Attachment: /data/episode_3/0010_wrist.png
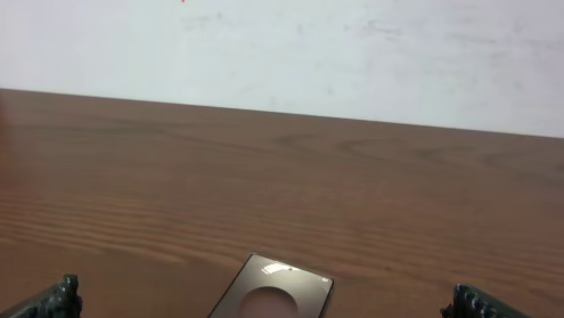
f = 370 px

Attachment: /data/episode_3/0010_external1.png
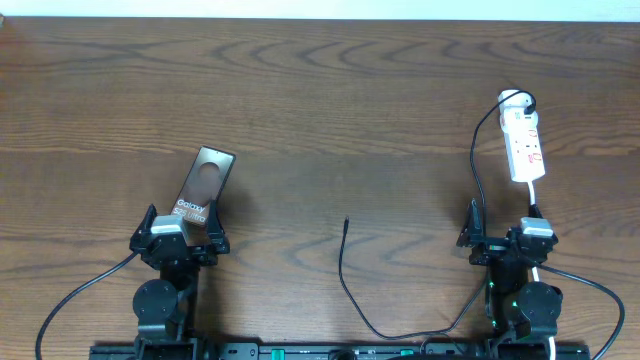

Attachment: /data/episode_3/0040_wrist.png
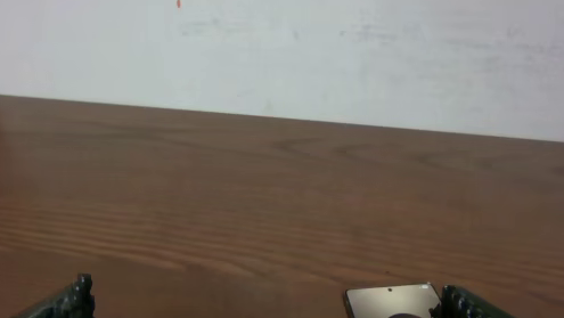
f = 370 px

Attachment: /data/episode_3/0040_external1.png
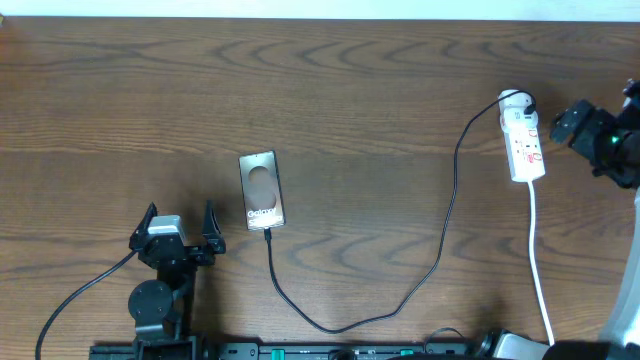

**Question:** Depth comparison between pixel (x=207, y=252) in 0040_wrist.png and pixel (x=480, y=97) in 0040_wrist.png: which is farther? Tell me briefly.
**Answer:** Looks like pixel (x=480, y=97) in 0040_wrist.png.

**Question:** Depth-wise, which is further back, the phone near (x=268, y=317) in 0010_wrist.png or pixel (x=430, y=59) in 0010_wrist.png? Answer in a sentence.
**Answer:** My answer is pixel (x=430, y=59) in 0010_wrist.png.

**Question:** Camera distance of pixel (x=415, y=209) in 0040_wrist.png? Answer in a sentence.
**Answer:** It's 0.426 m away.

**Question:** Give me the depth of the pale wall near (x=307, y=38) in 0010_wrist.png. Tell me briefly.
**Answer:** Maybe 0.562 m.

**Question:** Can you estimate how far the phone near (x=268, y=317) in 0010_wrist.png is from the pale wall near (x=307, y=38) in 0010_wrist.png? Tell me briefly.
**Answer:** Looks like 0.420 m.

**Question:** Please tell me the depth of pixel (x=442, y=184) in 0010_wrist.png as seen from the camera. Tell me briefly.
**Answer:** About 0.458 m.

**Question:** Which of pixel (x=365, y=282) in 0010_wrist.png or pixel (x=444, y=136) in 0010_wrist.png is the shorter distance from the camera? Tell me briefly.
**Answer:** Should be pixel (x=365, y=282) in 0010_wrist.png.

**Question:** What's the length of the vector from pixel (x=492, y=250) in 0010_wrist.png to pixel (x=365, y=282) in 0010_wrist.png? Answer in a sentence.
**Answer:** It's about 0.141 m.

